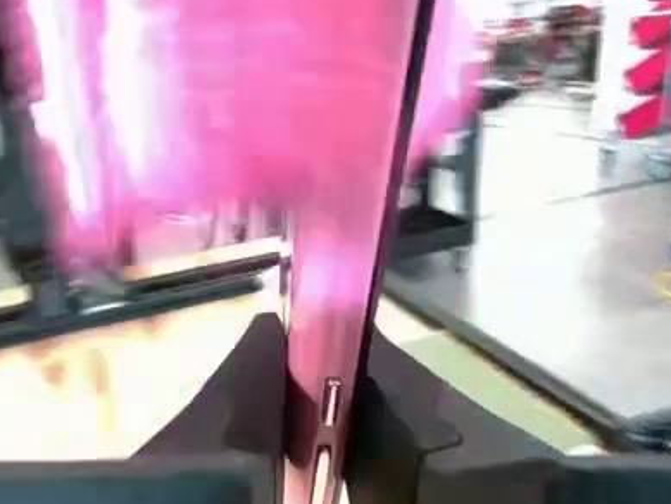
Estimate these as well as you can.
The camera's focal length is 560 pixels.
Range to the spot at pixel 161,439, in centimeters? 6 centimeters
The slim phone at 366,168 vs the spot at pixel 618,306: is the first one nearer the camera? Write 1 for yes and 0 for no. 1
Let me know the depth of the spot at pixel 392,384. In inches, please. 3 inches
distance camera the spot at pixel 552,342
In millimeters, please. 2164 millimeters
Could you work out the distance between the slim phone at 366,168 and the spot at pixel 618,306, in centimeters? 260 centimeters
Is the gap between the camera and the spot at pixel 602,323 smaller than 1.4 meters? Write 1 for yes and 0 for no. 0
